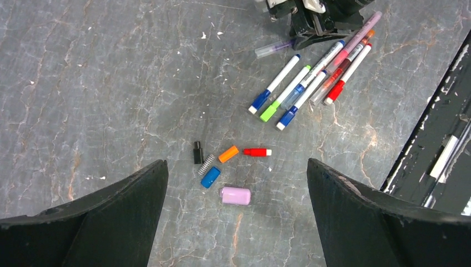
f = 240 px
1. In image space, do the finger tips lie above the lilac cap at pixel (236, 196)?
Yes
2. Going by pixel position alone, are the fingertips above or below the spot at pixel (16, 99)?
Below
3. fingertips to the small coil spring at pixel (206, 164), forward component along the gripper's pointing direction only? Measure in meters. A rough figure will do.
Approximately 0.11 meters
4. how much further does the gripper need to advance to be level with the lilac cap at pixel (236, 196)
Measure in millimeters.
Approximately 71 millimeters
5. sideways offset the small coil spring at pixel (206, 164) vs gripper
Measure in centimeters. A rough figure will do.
Left: 5 centimeters
